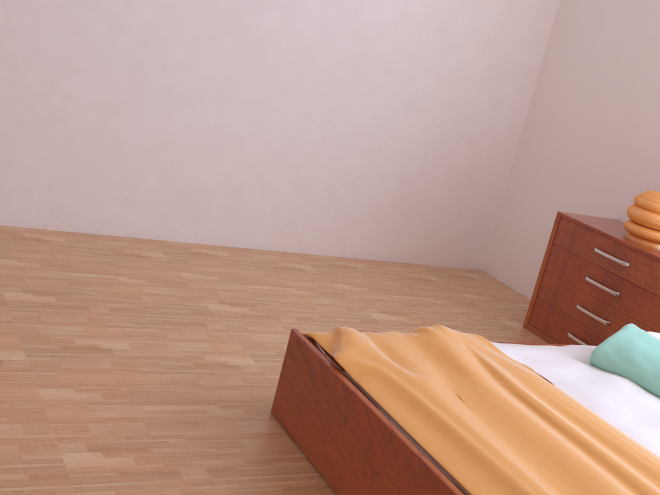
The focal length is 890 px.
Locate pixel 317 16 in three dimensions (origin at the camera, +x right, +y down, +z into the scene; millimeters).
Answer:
(-63, -1164, 4410)

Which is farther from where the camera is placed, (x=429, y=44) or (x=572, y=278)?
(x=429, y=44)

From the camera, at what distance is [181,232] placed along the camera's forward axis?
4480 millimetres

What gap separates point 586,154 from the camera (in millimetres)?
4799

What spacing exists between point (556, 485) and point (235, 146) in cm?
271

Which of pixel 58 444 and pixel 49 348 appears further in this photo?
pixel 49 348

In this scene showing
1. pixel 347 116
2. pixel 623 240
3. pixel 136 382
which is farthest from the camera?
pixel 347 116

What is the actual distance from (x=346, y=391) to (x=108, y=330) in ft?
3.62

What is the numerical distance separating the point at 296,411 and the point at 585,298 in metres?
1.95

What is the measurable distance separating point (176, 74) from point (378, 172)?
1.29m

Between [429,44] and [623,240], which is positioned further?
[429,44]

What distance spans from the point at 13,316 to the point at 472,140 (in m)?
2.90

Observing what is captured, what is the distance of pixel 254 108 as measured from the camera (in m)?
4.43

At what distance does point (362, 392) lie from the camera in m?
2.55

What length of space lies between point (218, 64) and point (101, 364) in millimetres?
1836

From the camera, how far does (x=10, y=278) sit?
3475 millimetres

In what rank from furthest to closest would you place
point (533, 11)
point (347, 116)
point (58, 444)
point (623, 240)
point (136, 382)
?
1. point (533, 11)
2. point (347, 116)
3. point (623, 240)
4. point (136, 382)
5. point (58, 444)

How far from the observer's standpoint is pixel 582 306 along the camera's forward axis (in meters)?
4.21

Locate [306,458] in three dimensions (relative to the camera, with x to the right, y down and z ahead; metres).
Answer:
(-0.07, 0.63, 2.69)

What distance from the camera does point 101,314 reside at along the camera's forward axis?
336cm

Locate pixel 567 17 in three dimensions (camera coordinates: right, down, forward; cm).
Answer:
(136, -131, 500)

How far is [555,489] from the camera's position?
2.17 metres

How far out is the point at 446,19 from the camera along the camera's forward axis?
476cm
